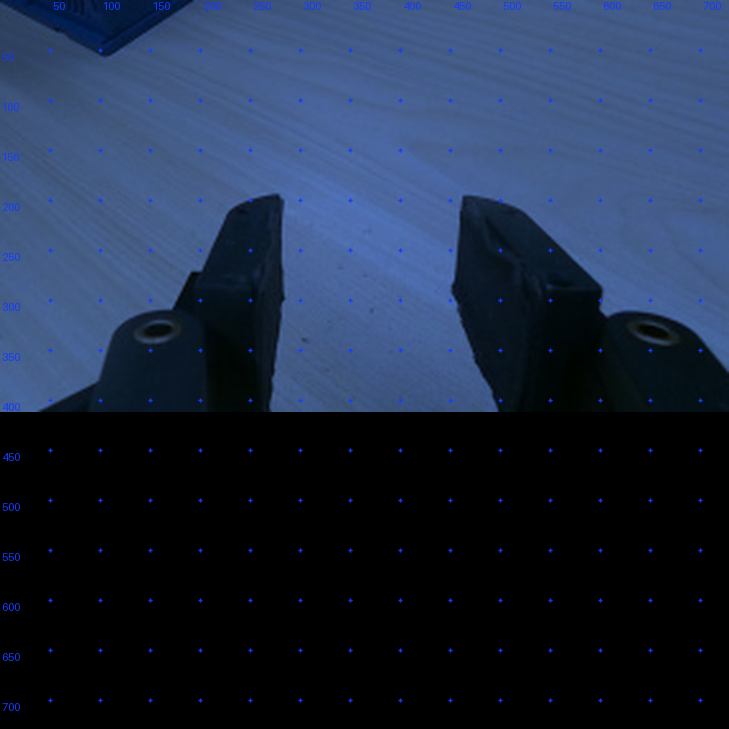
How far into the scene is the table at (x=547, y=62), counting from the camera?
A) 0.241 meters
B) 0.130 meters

A) 0.241 meters

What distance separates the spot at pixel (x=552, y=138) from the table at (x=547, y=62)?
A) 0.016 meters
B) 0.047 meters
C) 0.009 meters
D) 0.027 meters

B) 0.047 meters

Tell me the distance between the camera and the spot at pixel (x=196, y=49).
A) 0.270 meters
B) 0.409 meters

A) 0.270 meters

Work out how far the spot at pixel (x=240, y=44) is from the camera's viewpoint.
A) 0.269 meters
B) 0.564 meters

A) 0.269 meters

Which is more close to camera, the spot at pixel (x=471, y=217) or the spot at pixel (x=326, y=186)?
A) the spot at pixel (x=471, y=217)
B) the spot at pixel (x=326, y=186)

A) the spot at pixel (x=471, y=217)

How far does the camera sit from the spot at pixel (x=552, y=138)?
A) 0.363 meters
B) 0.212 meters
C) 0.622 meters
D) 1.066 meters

B) 0.212 meters

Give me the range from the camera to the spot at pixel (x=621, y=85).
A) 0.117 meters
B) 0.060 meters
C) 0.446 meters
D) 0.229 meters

D) 0.229 meters

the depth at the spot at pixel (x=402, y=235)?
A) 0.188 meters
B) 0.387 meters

A) 0.188 meters

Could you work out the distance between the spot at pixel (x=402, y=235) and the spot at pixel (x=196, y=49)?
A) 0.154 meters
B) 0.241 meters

A) 0.154 meters

